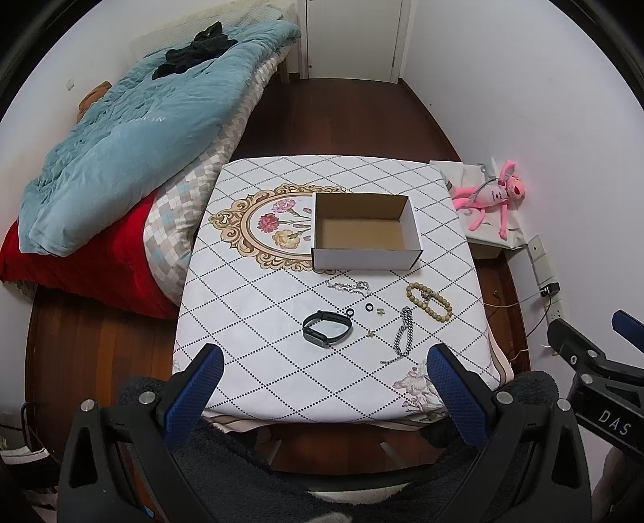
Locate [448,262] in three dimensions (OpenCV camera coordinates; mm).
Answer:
(246, -21, 442)

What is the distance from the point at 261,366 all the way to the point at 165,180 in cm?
48.0

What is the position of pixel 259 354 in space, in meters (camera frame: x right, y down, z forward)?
(-0.102, 0.129, 0.367)

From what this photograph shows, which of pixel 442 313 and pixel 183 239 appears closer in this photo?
pixel 442 313

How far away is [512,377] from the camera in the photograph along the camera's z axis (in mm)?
352

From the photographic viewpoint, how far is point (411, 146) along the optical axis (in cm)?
130.7

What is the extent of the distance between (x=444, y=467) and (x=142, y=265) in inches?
27.38

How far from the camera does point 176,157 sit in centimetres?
46.3

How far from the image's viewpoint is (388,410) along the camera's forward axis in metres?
0.329

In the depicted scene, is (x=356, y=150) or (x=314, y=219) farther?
(x=356, y=150)

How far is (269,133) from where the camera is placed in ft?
4.356

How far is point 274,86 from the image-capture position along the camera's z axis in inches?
67.16

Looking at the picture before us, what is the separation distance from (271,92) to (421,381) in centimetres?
221.1

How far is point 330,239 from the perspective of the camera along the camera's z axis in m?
0.459

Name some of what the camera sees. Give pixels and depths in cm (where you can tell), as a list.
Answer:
- wooden bead bracelet (428, 301)
- thin silver bracelet (348, 286)
- blue quilt (121, 141)
- empty white cardboard box (412, 224): 40.7 cm
- small cloth-covered table (258, 289): 41.5 cm
- black wristband (327, 328): 38.8 cm

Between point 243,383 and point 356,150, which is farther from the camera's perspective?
point 356,150

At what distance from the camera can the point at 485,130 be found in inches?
33.68

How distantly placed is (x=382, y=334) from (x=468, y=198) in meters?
0.764
